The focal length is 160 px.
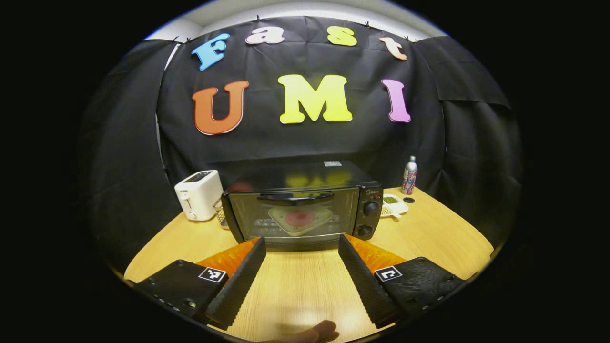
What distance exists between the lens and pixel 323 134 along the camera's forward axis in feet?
2.073

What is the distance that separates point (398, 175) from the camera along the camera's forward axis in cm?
70.9

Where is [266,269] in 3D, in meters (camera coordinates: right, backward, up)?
(-0.079, -0.263, -0.233)

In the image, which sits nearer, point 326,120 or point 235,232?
point 235,232

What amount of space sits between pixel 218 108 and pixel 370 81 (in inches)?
29.23

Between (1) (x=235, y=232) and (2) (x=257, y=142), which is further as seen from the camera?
(2) (x=257, y=142)

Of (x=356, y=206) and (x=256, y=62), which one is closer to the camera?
(x=356, y=206)

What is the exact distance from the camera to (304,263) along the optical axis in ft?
0.921

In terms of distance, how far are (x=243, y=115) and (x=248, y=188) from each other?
47.3 cm

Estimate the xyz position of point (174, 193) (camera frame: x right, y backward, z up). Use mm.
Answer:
(-737, -641, -121)

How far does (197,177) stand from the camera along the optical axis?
45.5cm

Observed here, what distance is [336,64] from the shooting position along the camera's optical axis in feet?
1.793

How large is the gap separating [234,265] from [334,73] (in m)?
0.810

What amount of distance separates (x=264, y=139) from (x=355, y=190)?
0.486 meters

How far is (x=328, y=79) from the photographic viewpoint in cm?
56.6

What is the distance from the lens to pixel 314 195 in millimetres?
253

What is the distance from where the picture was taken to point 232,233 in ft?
0.930

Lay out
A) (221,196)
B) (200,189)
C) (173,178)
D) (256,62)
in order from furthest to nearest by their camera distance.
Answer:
(173,178), (256,62), (200,189), (221,196)

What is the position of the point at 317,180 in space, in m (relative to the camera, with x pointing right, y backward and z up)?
(0.030, -0.308, -0.013)

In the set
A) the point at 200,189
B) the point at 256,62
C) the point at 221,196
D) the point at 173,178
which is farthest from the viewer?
the point at 173,178

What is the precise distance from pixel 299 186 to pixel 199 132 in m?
0.626

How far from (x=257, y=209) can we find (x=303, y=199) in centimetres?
9.6

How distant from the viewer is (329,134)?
2.078ft
